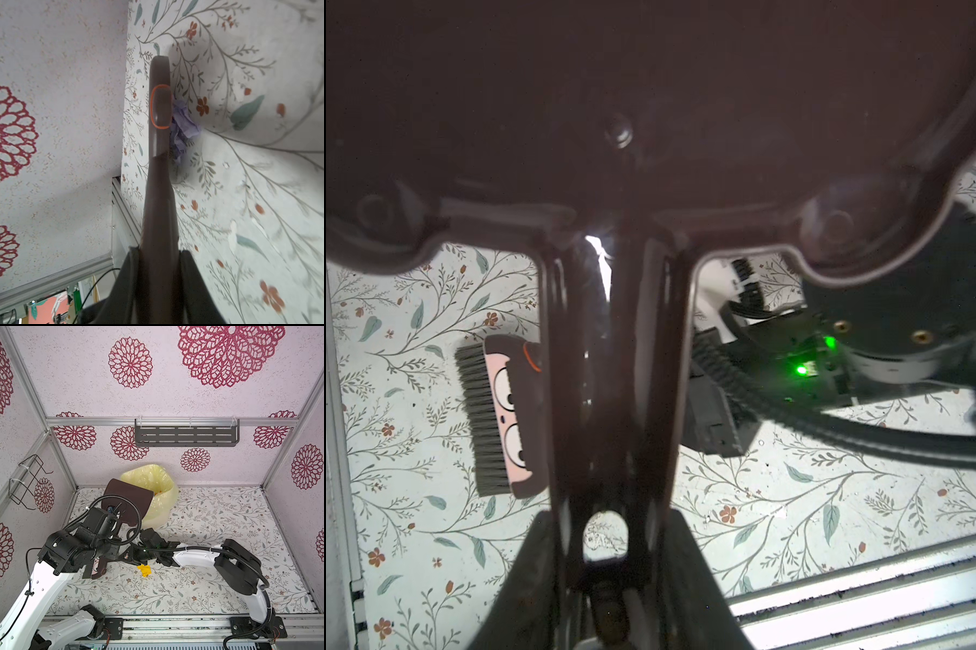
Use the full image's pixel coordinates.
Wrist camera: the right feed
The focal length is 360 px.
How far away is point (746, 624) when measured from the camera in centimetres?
35.5

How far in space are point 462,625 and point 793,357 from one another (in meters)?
0.40

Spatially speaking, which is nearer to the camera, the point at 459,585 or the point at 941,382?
the point at 941,382

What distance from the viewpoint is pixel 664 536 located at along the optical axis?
7.8cm

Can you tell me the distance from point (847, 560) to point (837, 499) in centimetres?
5.0

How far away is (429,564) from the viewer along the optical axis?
35.7 cm

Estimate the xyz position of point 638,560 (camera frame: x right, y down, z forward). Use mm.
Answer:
(-3, 49, 81)

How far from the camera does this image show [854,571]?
1.192ft

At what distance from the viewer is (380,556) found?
358 mm

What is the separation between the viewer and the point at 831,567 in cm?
36.3

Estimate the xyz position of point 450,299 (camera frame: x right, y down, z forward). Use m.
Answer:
(-0.237, -0.029, 0.403)

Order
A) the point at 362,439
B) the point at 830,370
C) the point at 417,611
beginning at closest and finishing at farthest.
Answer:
the point at 830,370 → the point at 417,611 → the point at 362,439

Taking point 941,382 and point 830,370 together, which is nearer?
point 941,382

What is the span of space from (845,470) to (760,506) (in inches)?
3.48

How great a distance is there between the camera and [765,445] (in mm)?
379

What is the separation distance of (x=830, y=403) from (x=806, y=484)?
201 millimetres

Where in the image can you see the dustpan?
(626, 112)

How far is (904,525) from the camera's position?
0.37m
